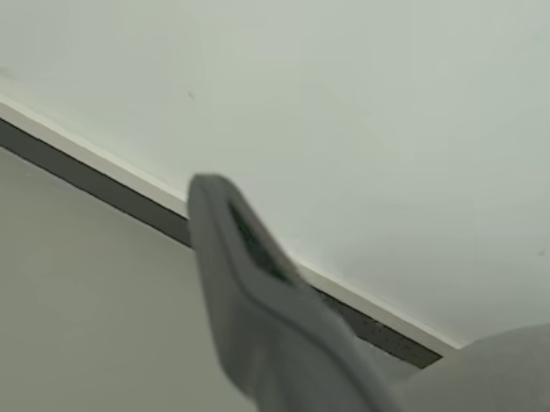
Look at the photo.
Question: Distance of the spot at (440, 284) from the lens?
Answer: 99.4 cm

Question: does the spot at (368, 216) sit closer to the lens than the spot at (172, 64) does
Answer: no

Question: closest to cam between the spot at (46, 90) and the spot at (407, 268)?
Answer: the spot at (46, 90)

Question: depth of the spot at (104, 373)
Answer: 68.9 cm

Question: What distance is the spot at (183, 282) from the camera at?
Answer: 86.4 cm

